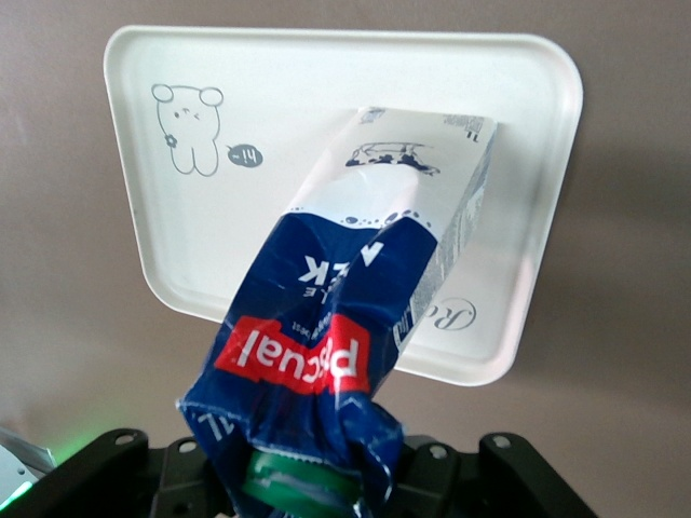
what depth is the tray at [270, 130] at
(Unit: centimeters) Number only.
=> 28.0
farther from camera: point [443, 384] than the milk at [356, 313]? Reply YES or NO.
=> YES
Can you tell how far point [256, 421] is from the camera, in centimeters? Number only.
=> 9.5
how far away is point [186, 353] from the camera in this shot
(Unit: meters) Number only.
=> 0.406
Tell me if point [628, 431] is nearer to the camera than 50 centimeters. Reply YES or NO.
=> YES
